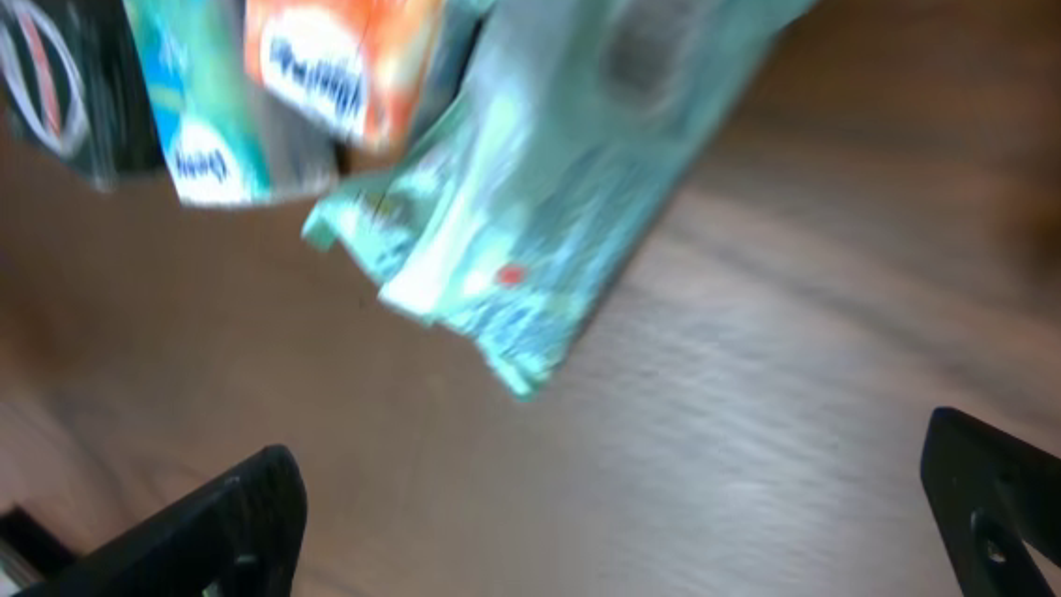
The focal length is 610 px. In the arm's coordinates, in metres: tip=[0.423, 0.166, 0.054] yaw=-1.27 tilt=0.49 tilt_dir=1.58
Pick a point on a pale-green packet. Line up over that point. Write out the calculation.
Pale-green packet: pixel (646, 8)
Going straight down, the gripper lands at: (712, 335)
Gap right in the picture ≈ -0.008 m
Gap up in the picture ≈ 0.073 m
Picture right, in the arm's axes = (cos(yaw), sin(yaw)) = (cos(-1.27), sin(-1.27)) = (0.296, -0.955)
Picture up, in the arm's axes = (-sin(yaw), cos(yaw)) = (0.955, 0.296)
Move = gap right × picture right + gap up × picture up = -0.008 × (0.296, -0.955) + 0.073 × (0.955, 0.296) = (0.067, 0.029) m
New position = tip + move = (0.423, 0.166) + (0.067, 0.029) = (0.490, 0.195) m
Distance to move = √(0.067² + 0.029²) = 0.073 m
Lined up before the move (within 0.02 m)? 0.073 ≥ 0.02, so no
